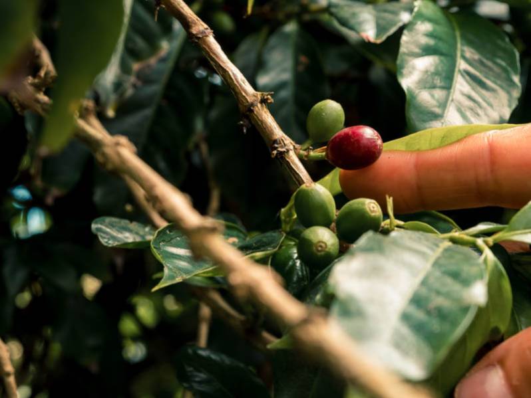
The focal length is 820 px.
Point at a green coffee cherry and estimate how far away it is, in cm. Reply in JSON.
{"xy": [358, 218], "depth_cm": 21.2}
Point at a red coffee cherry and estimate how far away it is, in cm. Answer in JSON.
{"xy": [354, 147], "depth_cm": 23.0}
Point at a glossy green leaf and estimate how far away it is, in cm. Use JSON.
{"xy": [408, 298], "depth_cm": 17.0}
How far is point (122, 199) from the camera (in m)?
0.33
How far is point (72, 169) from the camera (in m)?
0.33
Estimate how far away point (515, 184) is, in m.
0.24
